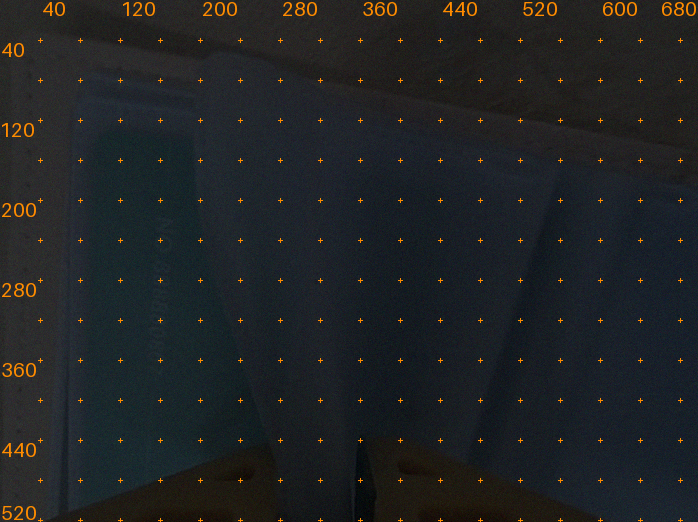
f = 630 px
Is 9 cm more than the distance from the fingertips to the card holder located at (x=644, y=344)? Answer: yep
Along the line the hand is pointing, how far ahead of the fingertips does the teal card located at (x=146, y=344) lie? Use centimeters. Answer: around 1.5 cm
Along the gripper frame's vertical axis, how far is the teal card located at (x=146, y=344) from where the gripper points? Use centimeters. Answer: 1.2 cm up
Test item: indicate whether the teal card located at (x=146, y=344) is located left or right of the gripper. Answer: left
